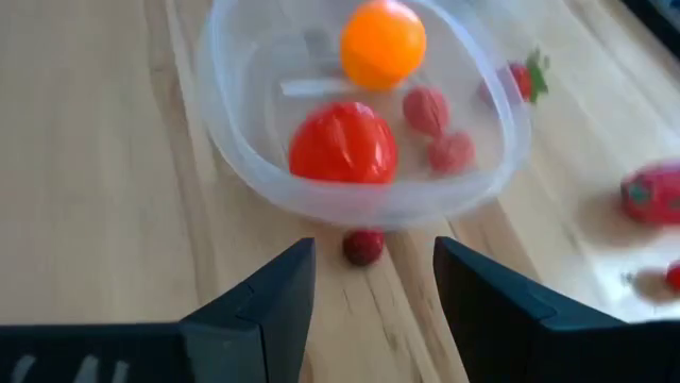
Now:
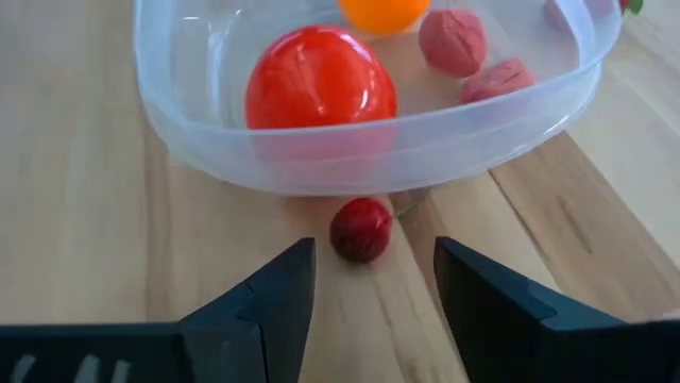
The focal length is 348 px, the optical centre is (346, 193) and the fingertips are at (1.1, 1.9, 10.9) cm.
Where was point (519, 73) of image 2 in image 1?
[467, 146]
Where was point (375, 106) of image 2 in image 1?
[386, 167]
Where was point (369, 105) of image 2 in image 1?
[383, 166]
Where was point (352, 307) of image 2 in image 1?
[353, 297]
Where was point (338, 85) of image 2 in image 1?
[364, 152]
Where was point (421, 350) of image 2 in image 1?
[398, 326]
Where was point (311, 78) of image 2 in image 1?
[346, 144]
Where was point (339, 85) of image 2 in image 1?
[365, 152]
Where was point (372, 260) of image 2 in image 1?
[367, 264]
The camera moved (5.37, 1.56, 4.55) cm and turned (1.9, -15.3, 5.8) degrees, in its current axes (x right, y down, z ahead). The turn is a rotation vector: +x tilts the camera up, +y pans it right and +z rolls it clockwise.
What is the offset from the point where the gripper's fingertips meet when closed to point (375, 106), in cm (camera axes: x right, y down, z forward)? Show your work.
In image 1: (386, 167)
Lens distortion: small
With the camera's turn undone = (386, 167) rotated by (-1.9, 15.3, -5.8) degrees = (483, 168)
Shift in x = 483 - 375 = 108 px
Pixels from centre = 483 - 346 = 137 px
Depth = (focal length * move right - pixels from centre * move ahead) / shift = (348 * 5.37 - 137 * 4.55) / 108 = (1868.76 - 623.35) / 108 = 1245.41 / 108 = 11.5 cm
Right of the camera = (x - centre x) * depth / focal length = (375 - 346) * 11.5 / 348 = 1.0 cm
Down from the camera = (y - centre y) * depth / focal length = (106 - 193) * 11.5 / 348 = -2.9 cm
Offset = (right, down, depth) - fingertips = (1.0, -2.9, 11.5) - (1.1, 1.9, 10.9) = (-0.1, -4.8, 0.6) cm
Would the fingertips close on that exact spot? no
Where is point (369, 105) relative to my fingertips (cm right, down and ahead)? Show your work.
In image 1: (383, 166)
Lens distortion: small
With the camera's turn undone = (383, 166) rotated by (-1.9, 15.3, -5.8) degrees = (479, 167)
Shift in x = 479 - 369 = 110 px
Pixels from centre = 479 - 346 = 133 px
Depth = (focal length * move right - pixels from centre * move ahead) / shift = (348 * 5.37 - 133 * 4.55) / 110 = (1868.76 - 605.15) / 110 = 1263.61 / 110 = 11.5 cm
Right of the camera = (x - centre x) * depth / focal length = (369 - 346) * 11.5 / 348 = 0.8 cm
Down from the camera = (y - centre y) * depth / focal length = (105 - 193) * 11.5 / 348 = -2.9 cm
Offset = (right, down, depth) - fingertips = (0.8, -2.9, 11.5) - (1.1, 1.9, 10.9) = (-0.3, -4.8, 0.6) cm
Would the fingertips close on that exact spot? no
